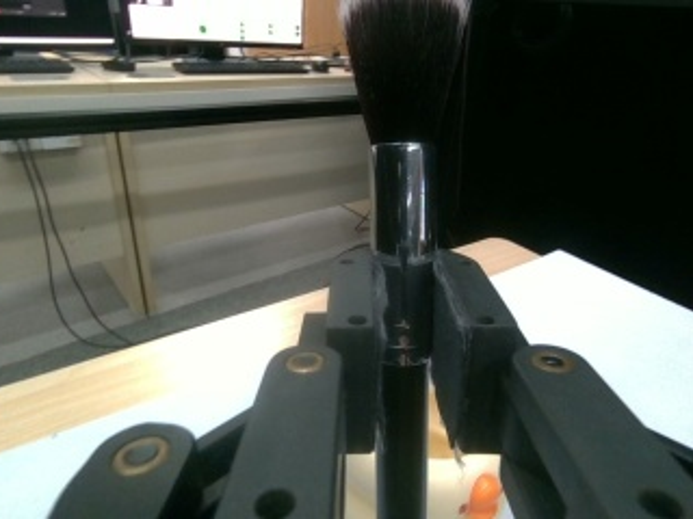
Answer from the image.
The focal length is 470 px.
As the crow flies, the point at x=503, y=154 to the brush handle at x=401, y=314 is 1.46m.
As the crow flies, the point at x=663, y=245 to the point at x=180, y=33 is 1.53m.
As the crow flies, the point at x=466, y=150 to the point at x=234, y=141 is 0.75m.
